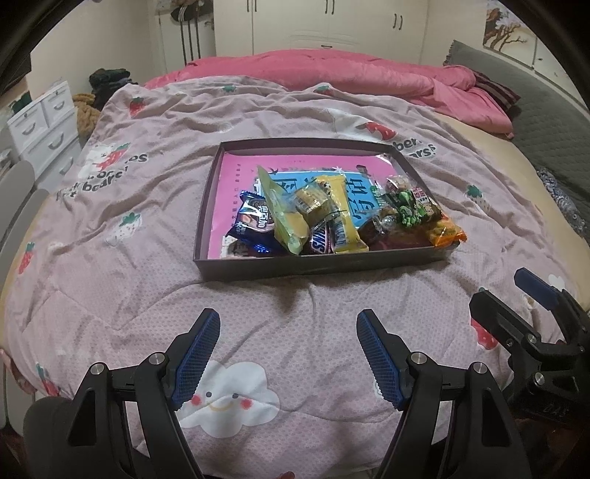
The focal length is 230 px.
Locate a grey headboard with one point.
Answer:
(546, 122)

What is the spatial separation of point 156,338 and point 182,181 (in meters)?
0.219

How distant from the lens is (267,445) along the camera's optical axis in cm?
13.9

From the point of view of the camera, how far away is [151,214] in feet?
0.886

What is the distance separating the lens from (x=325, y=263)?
213 mm

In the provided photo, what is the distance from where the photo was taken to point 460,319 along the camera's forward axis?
0.632 ft

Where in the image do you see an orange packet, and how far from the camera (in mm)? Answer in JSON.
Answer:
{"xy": [446, 232], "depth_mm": 212}

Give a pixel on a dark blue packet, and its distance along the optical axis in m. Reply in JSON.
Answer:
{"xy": [254, 221], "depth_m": 0.229}

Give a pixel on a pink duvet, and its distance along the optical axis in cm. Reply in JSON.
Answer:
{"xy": [332, 74], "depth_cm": 56.9}

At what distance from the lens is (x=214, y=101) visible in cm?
44.5

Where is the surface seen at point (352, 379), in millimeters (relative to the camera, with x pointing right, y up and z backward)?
(53, -109, -169)

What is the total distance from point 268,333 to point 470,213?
37.4 centimetres

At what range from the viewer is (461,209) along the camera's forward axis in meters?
0.301

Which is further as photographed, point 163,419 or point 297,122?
point 297,122

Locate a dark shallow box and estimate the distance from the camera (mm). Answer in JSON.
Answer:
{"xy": [325, 264], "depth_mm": 213}

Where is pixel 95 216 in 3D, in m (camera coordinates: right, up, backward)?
(-0.301, 0.056, -0.254)

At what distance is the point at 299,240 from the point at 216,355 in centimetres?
12.2

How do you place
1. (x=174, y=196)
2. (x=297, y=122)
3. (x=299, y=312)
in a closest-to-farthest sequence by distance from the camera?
(x=299, y=312) → (x=174, y=196) → (x=297, y=122)

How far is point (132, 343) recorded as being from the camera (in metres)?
0.168

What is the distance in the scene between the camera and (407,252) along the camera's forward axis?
0.215 metres

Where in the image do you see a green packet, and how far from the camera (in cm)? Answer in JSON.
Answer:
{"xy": [286, 214], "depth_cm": 20.3}

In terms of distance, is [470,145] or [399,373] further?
[470,145]

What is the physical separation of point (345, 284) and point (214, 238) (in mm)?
148
